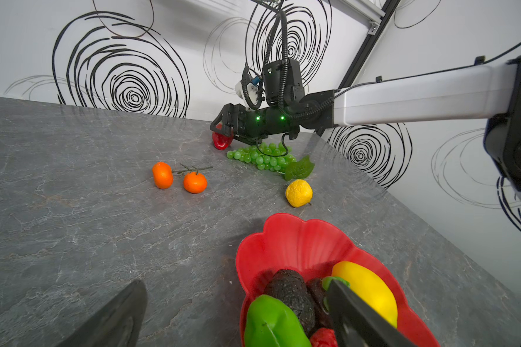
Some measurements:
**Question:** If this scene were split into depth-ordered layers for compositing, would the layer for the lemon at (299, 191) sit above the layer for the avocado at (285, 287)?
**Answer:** no

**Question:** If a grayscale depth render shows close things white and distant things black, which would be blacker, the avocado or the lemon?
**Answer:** the lemon

